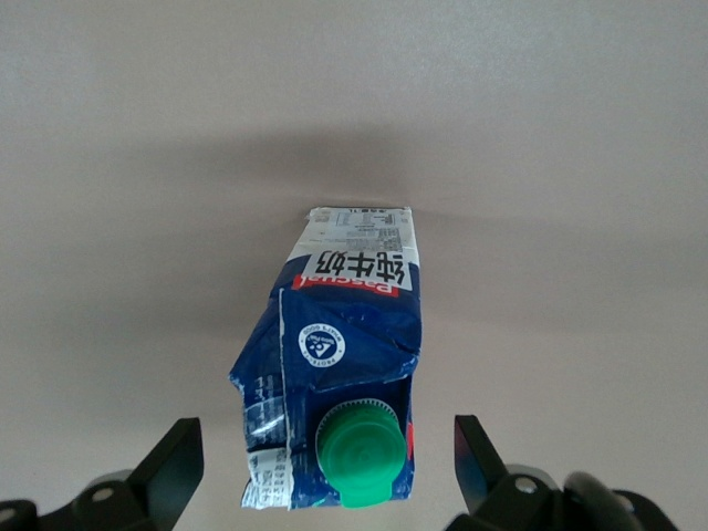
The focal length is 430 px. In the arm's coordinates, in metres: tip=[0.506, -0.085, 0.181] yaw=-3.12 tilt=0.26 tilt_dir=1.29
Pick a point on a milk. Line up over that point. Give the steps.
Milk: pixel (337, 365)
Spot straight below the gripper: (328, 423)
Gap right in the picture ≈ 0.005 m
Gap up in the picture ≈ 0.027 m
Picture right, in the arm's axes = (cos(yaw), sin(yaw)) = (cos(-3.12), sin(-3.12)) = (-1.000, -0.022)
Picture up, in the arm's axes = (-sin(yaw), cos(yaw)) = (0.022, -1.000)
Move = gap right * picture right + gap up * picture up = 0.005 * (-1.000, -0.022) + 0.027 * (0.022, -1.000) = (-0.004, -0.027) m
New position = tip + move = (0.506, -0.085) + (-0.004, -0.027) = (0.502, -0.112) m
Length of the move = sqrt((-0.004)^2 + (-0.027)^2) = 0.027 m
Lined up before moving (within 0.02 m)? 0.027 >= 0.02, so no
